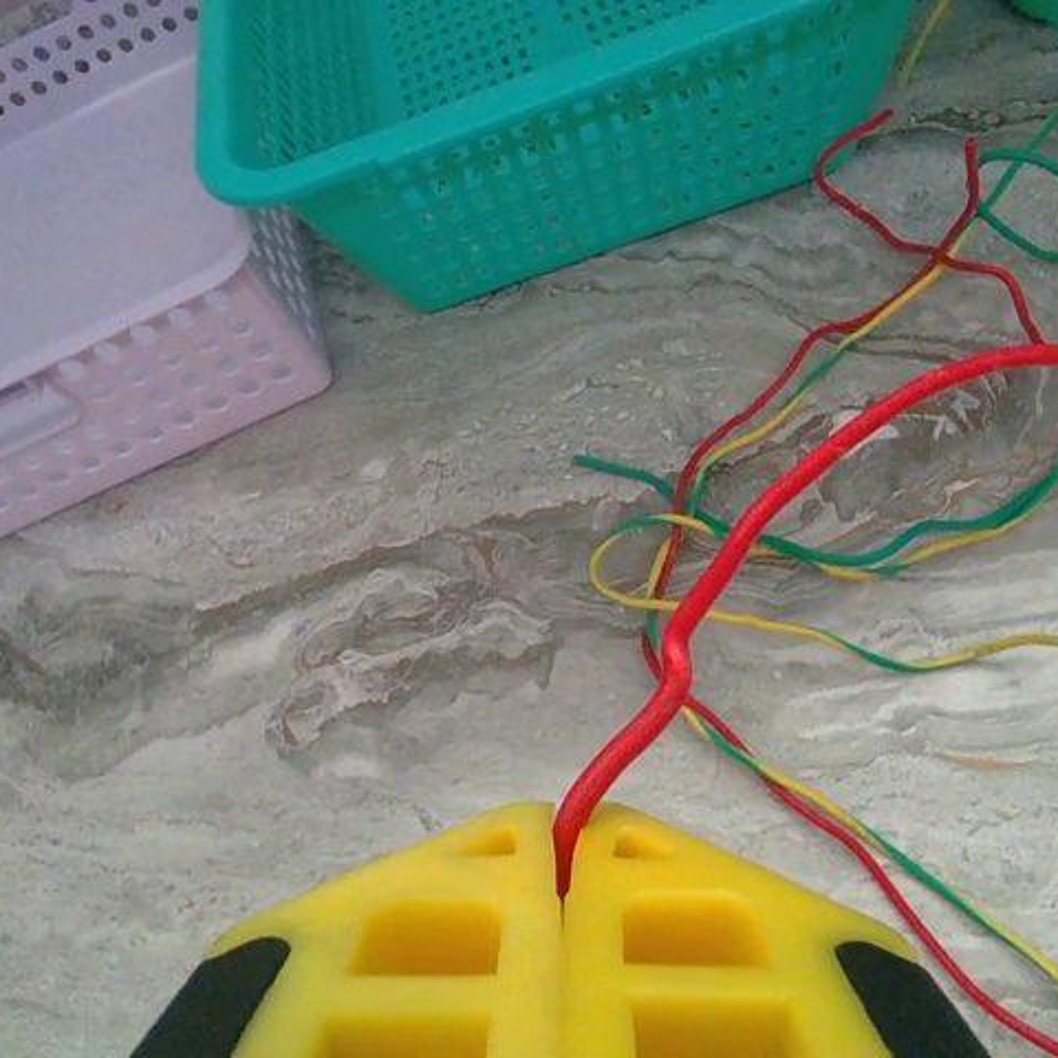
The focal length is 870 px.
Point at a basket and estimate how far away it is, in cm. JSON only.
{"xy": [477, 144], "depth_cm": 26.8}
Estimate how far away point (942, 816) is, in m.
0.231
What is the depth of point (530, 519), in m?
0.310
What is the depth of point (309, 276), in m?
0.390
